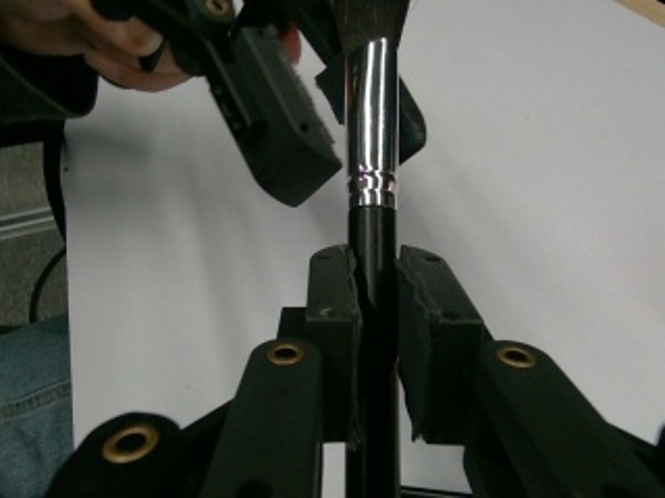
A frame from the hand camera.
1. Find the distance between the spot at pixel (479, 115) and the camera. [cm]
31
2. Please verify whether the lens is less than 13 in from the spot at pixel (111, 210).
Yes.
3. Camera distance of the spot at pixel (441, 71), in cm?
35
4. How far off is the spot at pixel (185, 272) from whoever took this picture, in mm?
227
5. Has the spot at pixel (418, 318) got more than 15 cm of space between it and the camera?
No.
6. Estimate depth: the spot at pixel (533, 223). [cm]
25
